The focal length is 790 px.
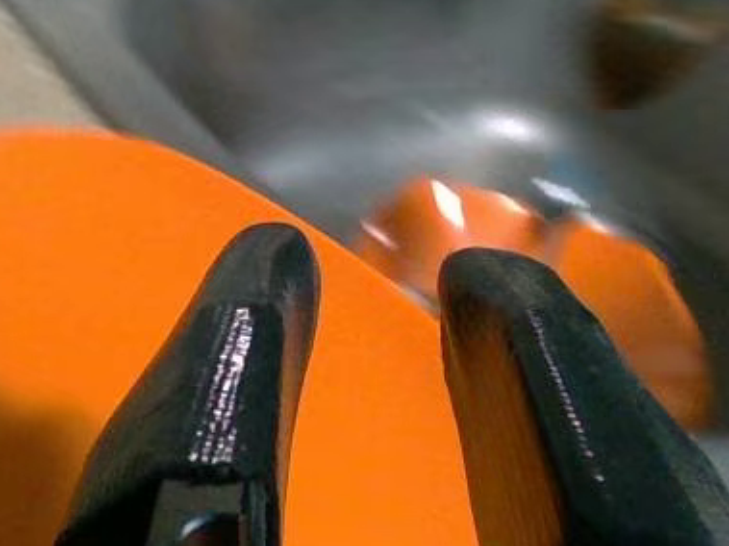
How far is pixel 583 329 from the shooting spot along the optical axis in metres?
0.076

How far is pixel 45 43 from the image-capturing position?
0.275 meters

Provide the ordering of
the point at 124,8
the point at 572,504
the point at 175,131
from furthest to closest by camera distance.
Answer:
the point at 124,8, the point at 175,131, the point at 572,504

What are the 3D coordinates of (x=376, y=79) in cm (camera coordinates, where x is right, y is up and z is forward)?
(0.9, 14.0, 55.5)

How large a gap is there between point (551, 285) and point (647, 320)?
1.290 feet

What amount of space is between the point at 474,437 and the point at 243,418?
0.118 ft

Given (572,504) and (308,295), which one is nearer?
(572,504)

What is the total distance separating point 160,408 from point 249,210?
0.129 metres

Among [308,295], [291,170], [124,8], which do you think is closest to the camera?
[308,295]

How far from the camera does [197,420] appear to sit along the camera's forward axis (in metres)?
0.064

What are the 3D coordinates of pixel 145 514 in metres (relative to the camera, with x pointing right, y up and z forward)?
(-0.017, -0.019, 0.060)

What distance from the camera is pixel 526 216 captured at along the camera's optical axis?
50.2 cm

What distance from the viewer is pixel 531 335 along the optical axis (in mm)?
75

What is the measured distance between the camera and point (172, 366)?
2.74 inches

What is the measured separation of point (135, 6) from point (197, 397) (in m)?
0.334

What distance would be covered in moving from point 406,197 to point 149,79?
20.6cm

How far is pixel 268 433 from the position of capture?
65 millimetres

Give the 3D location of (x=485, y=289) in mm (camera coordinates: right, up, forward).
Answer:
(13, -2, 86)

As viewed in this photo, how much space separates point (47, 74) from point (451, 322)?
0.717 ft

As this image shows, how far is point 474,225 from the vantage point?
18.73 inches

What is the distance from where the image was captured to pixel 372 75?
55.0cm
